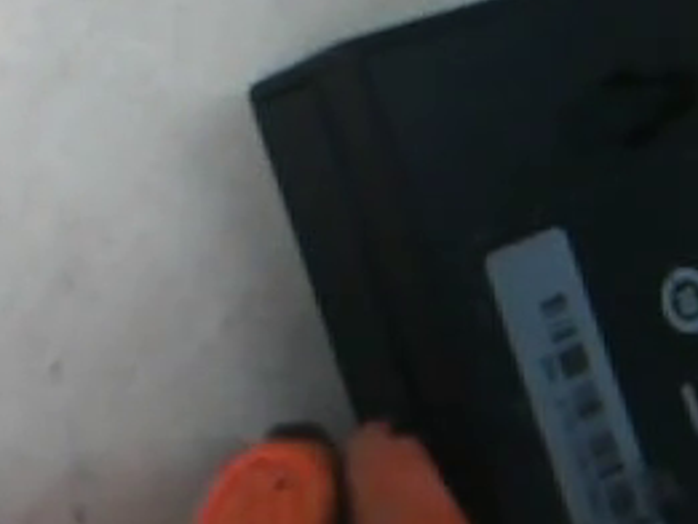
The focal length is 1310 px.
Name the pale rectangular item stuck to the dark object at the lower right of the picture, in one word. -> Label
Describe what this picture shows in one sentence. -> A blurry close-up shows a black, flat-sided object with a pale barcode label lying on a whitish surface, with orange gripper tips at the bottom edge.
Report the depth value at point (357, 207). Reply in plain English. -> Maybe 0.113m.
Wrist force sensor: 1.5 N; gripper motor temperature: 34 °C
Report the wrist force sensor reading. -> 1.5 N
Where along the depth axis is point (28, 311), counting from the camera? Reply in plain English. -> 0.117m.
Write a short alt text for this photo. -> Orange gripper tips beside a black object with a barcode label on a pale surface.
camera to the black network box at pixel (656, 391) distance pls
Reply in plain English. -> It's roughly 0.114m from the lens.
